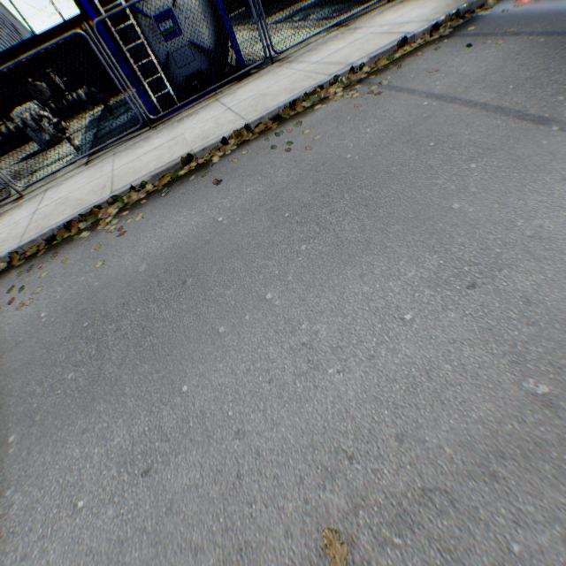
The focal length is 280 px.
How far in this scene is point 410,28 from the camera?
5848 millimetres

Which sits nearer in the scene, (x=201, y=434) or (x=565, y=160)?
(x=201, y=434)

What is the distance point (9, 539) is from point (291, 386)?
7.43 feet

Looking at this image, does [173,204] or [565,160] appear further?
[173,204]

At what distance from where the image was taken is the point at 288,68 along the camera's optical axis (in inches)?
275

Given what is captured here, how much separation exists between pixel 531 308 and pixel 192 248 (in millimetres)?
3364

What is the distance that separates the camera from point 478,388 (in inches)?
65.9

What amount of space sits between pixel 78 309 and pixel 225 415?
271 cm

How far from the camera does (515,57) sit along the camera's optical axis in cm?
408

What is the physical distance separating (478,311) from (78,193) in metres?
7.36

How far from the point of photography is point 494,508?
1.35 metres

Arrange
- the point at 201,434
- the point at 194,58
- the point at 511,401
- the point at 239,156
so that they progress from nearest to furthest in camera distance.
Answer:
the point at 511,401, the point at 201,434, the point at 239,156, the point at 194,58

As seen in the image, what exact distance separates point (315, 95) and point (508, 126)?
11.8 ft

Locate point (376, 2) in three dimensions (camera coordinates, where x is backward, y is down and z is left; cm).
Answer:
(-781, -775, -257)

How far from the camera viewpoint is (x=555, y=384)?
5.15 ft

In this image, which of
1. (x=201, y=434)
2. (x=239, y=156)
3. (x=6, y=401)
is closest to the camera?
(x=201, y=434)

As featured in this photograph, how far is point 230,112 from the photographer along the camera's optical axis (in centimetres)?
620

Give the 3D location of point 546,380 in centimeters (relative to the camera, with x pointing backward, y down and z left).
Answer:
(-159, 55, -148)

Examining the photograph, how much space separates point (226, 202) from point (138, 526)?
357 cm

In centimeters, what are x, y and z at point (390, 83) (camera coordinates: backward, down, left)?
(-491, -346, -186)

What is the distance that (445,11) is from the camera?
582cm

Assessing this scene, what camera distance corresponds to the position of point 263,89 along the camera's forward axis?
6500 mm

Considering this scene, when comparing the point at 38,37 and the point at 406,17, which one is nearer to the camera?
the point at 406,17
